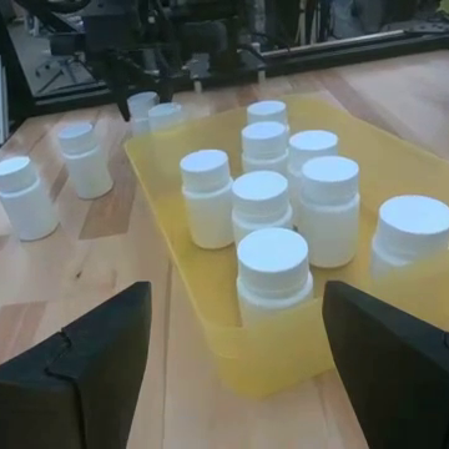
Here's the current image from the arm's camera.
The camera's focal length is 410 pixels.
camera-to-yellow basket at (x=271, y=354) distance - 19 cm
depth to the bottle at (x=329, y=172) - 26 cm
gripper-frame in-plane end effector move to the yellow basket - right by 2 cm, down by 7 cm
the bottle at (x=329, y=172) sideways correction - right by 7 cm
